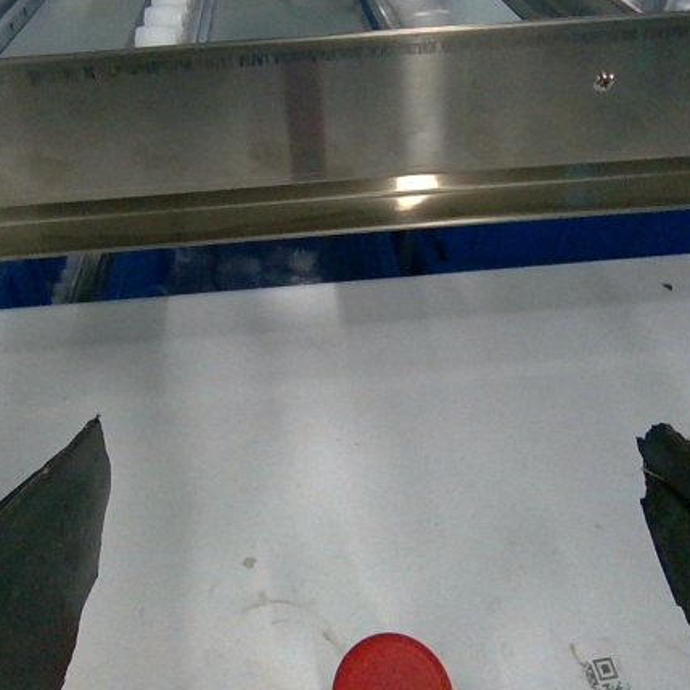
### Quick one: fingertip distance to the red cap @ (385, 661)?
Approximately 0.135 m.

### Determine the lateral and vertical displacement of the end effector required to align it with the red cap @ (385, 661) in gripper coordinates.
Right: 0.014 m and down: 0.127 m.

